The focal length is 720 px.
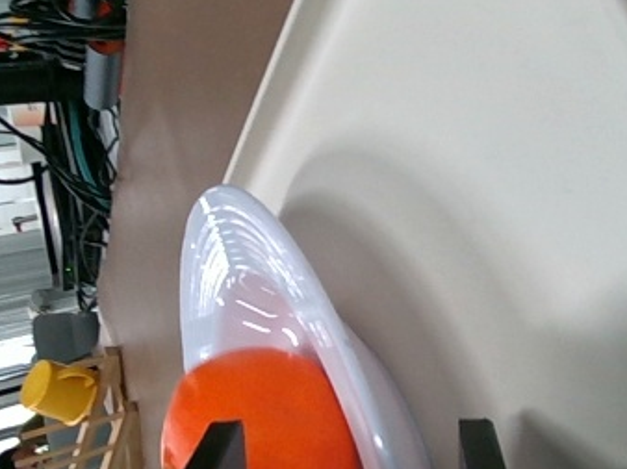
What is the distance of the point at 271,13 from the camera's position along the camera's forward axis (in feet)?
0.916

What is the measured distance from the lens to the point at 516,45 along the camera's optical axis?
0.466ft

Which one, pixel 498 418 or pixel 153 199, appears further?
pixel 153 199

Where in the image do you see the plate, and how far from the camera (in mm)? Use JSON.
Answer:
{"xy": [236, 301], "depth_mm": 272}

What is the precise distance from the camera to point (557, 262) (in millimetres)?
143

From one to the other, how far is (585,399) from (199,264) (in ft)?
0.566

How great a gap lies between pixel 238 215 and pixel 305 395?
0.060 meters

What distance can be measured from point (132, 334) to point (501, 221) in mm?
734

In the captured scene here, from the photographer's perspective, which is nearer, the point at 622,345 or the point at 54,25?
the point at 622,345

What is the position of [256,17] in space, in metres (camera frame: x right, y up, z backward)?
(-0.023, 0.090, -0.295)

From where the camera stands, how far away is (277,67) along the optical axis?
241mm

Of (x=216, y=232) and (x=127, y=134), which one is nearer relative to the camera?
(x=216, y=232)

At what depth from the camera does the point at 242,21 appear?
1.029 feet

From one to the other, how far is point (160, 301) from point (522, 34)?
1.733 feet

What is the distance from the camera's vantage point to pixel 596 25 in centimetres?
12.1

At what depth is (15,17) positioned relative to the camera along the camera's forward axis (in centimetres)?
66.8

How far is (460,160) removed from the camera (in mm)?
169

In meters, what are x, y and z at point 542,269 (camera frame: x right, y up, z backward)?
(0.048, -0.007, -0.148)

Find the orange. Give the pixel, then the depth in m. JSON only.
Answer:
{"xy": [264, 458], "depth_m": 0.202}
